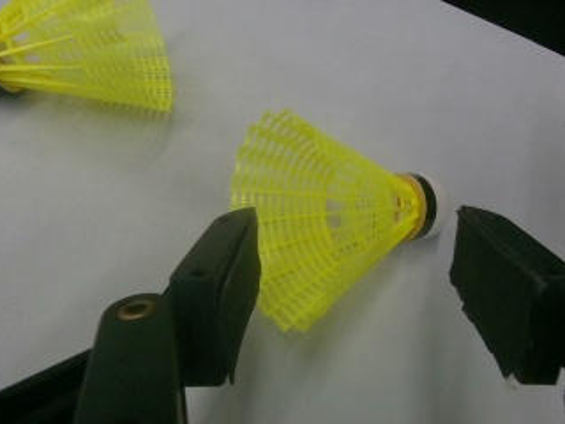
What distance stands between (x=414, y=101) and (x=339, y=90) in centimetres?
4.3

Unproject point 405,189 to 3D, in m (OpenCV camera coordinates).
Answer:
(0.044, -0.008, 0.133)

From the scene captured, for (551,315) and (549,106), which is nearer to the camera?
(551,315)

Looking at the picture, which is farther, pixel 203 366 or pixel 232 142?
pixel 232 142

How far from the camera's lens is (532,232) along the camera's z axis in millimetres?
168

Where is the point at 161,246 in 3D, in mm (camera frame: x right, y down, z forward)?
(-43, 12, 142)

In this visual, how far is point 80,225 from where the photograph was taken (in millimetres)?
143

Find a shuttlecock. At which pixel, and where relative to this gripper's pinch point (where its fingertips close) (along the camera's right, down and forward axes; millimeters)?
[67, 53], offset (-99, -65, 36)

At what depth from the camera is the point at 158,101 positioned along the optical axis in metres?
0.172

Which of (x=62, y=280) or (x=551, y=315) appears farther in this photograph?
(x=62, y=280)

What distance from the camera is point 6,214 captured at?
14.2 centimetres

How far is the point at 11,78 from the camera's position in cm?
15.3

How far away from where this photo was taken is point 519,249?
0.072m

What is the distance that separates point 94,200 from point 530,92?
0.251 metres

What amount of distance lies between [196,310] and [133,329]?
1.0 centimetres

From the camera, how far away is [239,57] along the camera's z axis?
0.207m

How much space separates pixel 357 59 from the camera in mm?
223
